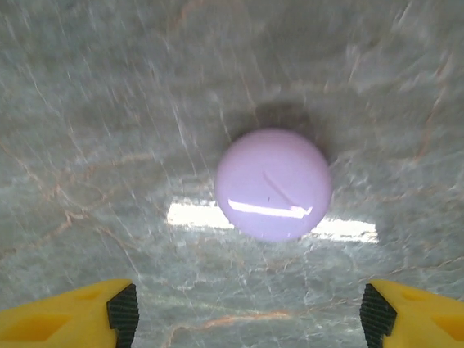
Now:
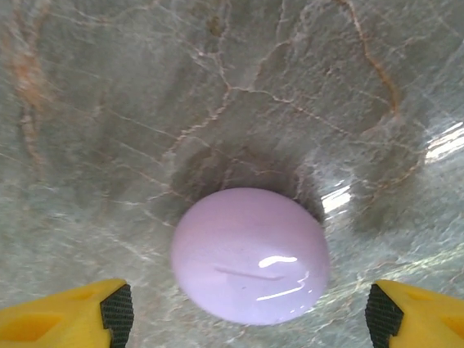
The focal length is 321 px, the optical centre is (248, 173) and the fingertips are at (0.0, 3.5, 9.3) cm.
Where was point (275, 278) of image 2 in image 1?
[293, 204]
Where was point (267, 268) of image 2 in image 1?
[294, 193]
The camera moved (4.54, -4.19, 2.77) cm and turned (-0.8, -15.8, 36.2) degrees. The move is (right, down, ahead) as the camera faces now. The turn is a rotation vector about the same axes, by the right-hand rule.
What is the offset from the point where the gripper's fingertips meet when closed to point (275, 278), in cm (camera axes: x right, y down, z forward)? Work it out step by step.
Same point in image 1: (293, 204)
Lens distortion: small
Corrected for the turn = (293, 204) rotated by (0.8, 15.8, -36.2) degrees = (393, 138)
Shift in y = 138 - 278 = -140 px
Pixels from centre = 138 - 173 = -35 px
Depth = (focal length * move down - pixels from centre * move ahead) / shift = (321 * (-4.19) - (-35) * 2.77) / (-140) = (-1344.99 - (-96.95)) / (-140) = -1248.04 / (-140) = 8.9 cm
Right of the camera = (x - centre x) * depth / focal length = (275 - 248) * 8.9 / 321 = 0.7 cm
Down from the camera = (y - centre y) * depth / focal length = (278 - 173) * 8.9 / 321 = 2.9 cm
Offset = (right, down, depth) - fingertips = (0.7, 2.9, 8.9) - (0.0, 3.5, 9.3) = (0.7, -0.6, -0.4) cm
Would the fingertips close on that exact spot? yes
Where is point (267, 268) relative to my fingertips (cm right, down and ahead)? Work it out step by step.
Same point in image 1: (294, 193)
Lens distortion: small
Corrected for the turn = (294, 193) rotated by (0.8, 15.8, -36.2) degrees = (386, 128)
Shift in y = 128 - 268 = -140 px
Pixels from centre = 128 - 173 = -45 px
Depth = (focal length * move down - pixels from centre * move ahead) / shift = (321 * (-4.19) - (-45) * 2.77) / (-140) = (-1344.99 - (-124.65)) / (-140) = -1220.34 / (-140) = 8.7 cm
Right of the camera = (x - centre x) * depth / focal length = (267 - 248) * 8.7 / 321 = 0.5 cm
Down from the camera = (y - centre y) * depth / focal length = (268 - 173) * 8.7 / 321 = 2.6 cm
Offset = (right, down, depth) - fingertips = (0.5, 2.6, 8.7) - (0.0, 3.5, 9.3) = (0.5, -0.9, -0.6) cm
Would the fingertips close on that exact spot? maybe
